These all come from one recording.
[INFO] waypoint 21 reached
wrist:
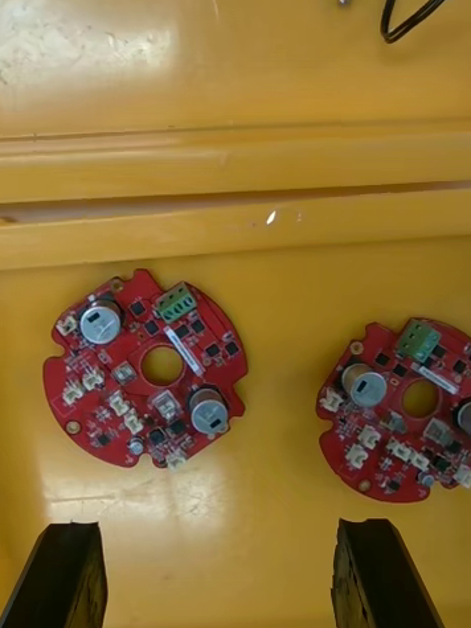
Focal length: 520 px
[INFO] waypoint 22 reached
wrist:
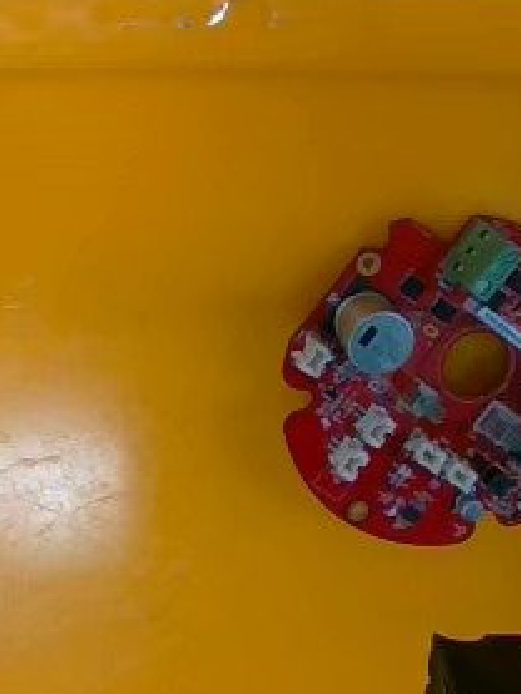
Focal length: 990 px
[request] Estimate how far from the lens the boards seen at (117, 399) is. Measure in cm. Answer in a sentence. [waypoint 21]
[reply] That's 23.7 cm.
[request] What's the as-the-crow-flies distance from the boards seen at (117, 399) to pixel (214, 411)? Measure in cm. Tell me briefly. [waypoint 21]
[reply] 4.5 cm or so.
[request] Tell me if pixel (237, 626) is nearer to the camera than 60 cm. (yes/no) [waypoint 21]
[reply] yes
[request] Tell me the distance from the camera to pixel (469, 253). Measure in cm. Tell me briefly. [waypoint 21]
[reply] Looks like 23.6 cm.
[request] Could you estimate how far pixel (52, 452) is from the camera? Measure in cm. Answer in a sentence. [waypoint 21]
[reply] Pixel (52, 452) sits about 26.0 cm away.
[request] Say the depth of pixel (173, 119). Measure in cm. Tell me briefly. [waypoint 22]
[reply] Around 22.8 cm.
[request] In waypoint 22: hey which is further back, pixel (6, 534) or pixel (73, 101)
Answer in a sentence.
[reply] The farther one is pixel (6, 534).
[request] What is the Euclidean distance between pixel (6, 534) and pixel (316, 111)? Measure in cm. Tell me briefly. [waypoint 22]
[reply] Around 14.9 cm.
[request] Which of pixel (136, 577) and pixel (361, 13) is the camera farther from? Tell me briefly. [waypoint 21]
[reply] pixel (136, 577)
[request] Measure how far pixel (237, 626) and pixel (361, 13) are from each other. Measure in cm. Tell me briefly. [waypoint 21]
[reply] Approximately 31.8 cm.
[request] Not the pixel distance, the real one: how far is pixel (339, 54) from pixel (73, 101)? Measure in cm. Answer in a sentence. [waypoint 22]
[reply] I'd say 8.5 cm.
